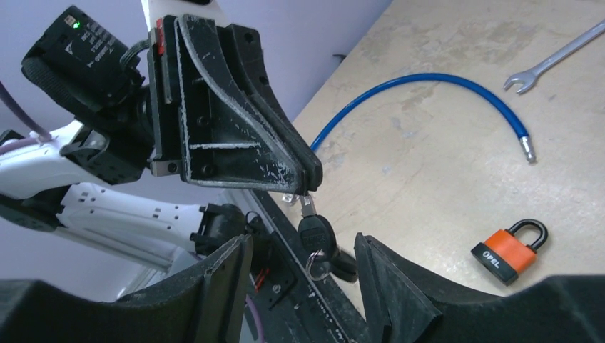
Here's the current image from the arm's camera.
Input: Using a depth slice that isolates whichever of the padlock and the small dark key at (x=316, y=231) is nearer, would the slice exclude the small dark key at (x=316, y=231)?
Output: no
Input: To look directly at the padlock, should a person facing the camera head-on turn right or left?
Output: left
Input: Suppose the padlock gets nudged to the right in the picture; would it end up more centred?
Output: no
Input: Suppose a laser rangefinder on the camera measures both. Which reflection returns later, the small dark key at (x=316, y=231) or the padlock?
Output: the padlock
